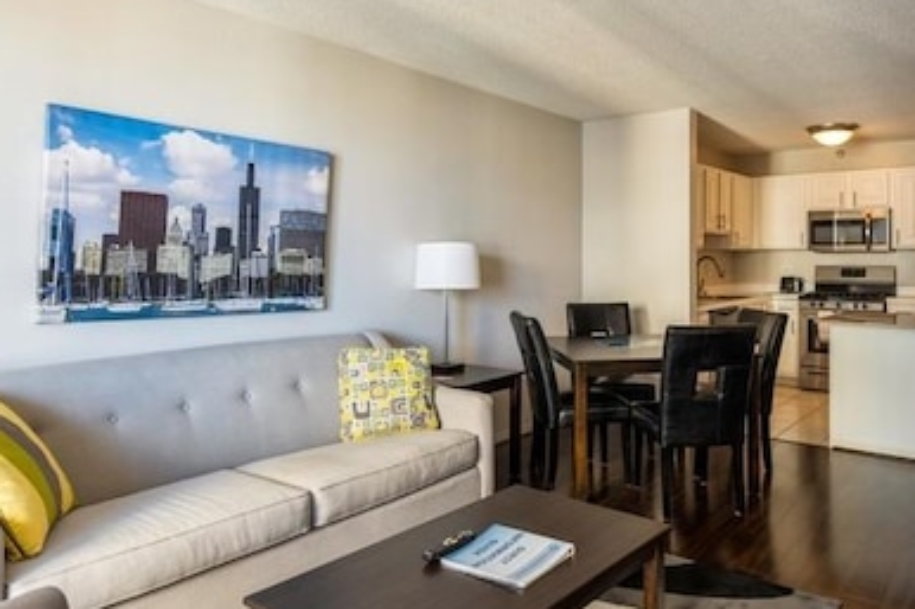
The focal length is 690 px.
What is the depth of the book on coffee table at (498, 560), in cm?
187.4
